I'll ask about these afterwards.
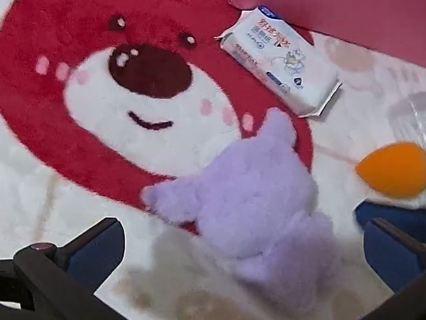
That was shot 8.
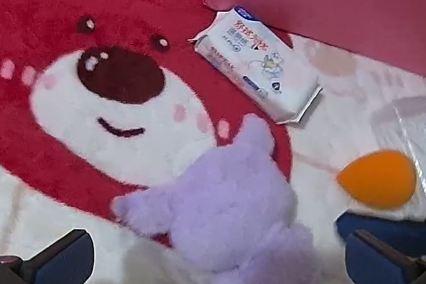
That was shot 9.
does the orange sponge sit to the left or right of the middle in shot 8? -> right
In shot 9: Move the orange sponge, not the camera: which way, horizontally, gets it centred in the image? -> left
